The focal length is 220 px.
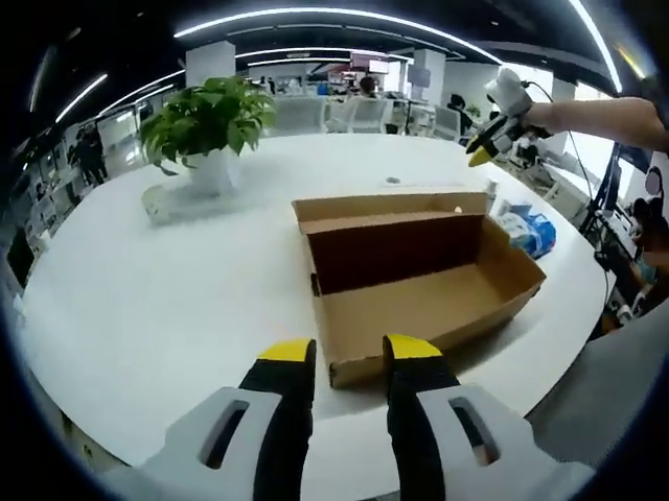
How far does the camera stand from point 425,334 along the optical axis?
9.67 inches

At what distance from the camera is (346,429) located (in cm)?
16.2

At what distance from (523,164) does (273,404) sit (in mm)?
5069

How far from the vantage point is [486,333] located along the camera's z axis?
0.775 feet

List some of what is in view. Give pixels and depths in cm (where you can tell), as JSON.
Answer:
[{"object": "brown cardboard shoe box", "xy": [423, 282], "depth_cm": 31.2}, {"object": "blue soft tissue pack", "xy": [529, 230], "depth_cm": 32.9}, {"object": "potted plant", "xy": [209, 120], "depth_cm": 34.6}, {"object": "white round table", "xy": [157, 313]}]

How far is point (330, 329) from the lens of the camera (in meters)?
0.253

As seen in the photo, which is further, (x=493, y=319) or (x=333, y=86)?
(x=333, y=86)

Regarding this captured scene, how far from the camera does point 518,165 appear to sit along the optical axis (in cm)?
327.3

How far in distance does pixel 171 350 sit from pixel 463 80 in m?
6.982

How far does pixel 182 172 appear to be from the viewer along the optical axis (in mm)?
650

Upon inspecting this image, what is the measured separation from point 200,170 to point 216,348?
0.421 m

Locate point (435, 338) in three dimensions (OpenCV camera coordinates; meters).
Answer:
(0.075, 0.080, 0.159)

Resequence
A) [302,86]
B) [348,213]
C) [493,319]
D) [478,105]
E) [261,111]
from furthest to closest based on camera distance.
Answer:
[302,86]
[478,105]
[261,111]
[348,213]
[493,319]

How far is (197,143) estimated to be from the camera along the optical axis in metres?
0.367

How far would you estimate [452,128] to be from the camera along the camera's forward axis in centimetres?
239.5

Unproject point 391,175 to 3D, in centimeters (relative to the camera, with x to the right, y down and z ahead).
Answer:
(13.7, -19.1, 61.2)

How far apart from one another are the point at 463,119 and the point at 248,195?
3062mm

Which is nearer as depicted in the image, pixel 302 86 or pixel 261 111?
pixel 261 111
